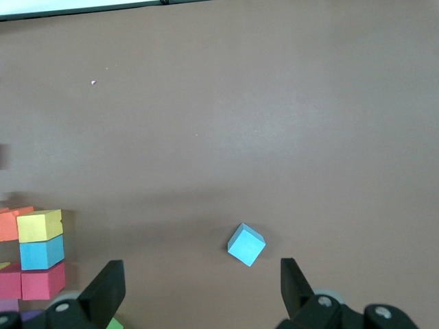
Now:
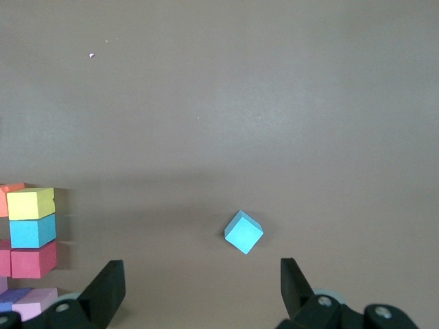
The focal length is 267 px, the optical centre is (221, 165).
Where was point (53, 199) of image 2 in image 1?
[60, 221]
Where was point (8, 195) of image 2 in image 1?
[18, 218]
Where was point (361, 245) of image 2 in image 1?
[366, 252]
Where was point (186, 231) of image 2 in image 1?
[190, 246]
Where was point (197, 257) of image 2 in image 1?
[202, 272]
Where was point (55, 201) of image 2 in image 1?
[63, 223]
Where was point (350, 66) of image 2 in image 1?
[341, 76]
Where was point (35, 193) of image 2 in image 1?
[43, 215]
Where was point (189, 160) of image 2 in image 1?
[190, 176]
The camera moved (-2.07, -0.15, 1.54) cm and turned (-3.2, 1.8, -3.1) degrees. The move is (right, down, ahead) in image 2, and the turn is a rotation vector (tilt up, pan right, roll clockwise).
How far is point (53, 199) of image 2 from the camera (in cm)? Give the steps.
Same point in image 1: (60, 221)
Lens distortion: small
Corrected for the turn = (60, 221) rotated by (3.2, -1.8, 3.1) degrees = (47, 197)
Parallax in x = 47 - 53 = -6 px, too small to triangulate
Depth by eye ~ 60.9 cm
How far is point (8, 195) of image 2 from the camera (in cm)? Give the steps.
Same point in image 1: (18, 218)
Lens distortion: small
Corrected for the turn = (18, 218) rotated by (3.2, -1.8, 3.1) degrees = (4, 192)
Parallax in x = 4 - 8 = -4 px, too small to triangulate
Depth by eye ~ 54.3 cm
